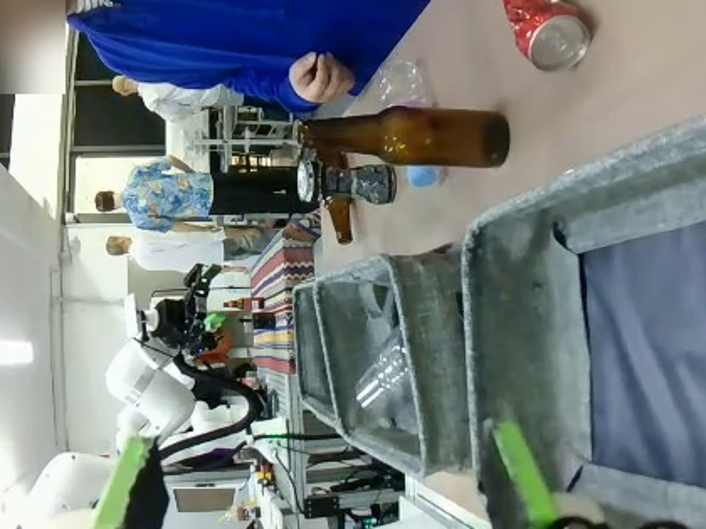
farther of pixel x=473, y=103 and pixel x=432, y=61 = pixel x=432, y=61
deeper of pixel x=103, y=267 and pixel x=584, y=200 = pixel x=103, y=267
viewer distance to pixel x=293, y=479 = 237.1 centimetres
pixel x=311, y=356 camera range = 111.5 centimetres
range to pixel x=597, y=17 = 39.9 centimetres
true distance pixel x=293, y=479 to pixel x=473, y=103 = 209.1 centimetres
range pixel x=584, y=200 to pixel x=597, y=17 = 14.0 centimetres
